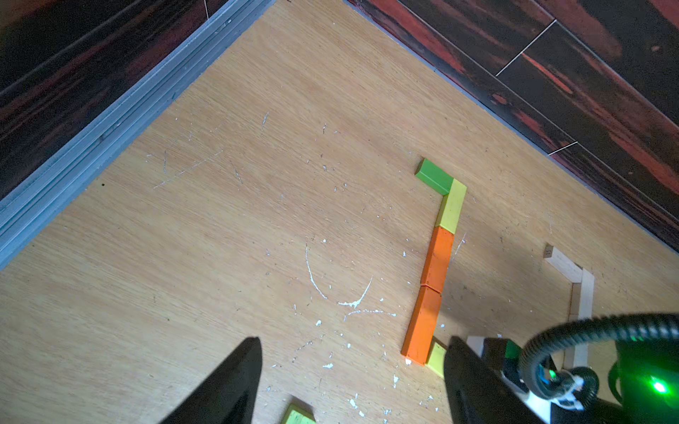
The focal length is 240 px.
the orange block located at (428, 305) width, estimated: 0.035 m
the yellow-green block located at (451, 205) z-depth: 0.386 m
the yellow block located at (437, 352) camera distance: 0.317 m
